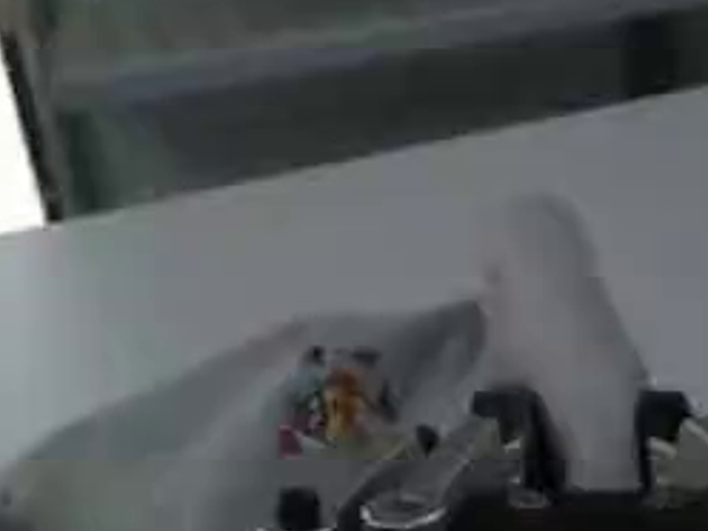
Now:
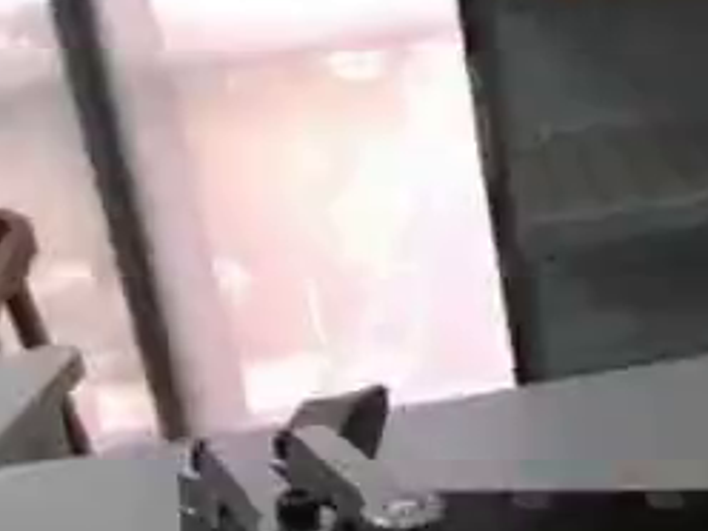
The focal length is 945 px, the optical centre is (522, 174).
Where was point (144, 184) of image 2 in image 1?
out of view
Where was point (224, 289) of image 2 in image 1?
out of view
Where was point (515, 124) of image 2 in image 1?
out of view
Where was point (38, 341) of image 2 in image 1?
out of view
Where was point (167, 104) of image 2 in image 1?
out of view
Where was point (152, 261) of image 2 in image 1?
out of view
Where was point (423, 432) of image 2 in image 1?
out of view
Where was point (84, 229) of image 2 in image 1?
out of view
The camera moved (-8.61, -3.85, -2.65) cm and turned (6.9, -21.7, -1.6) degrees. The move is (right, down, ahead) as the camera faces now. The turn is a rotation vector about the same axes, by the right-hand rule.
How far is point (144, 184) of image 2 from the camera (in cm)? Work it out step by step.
Same point in image 1: out of view, so can't triangulate
Estimated depth ~ 173.9 cm
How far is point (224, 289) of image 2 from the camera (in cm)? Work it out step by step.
Same point in image 1: out of view, so can't triangulate
Estimated depth ~ 178.5 cm
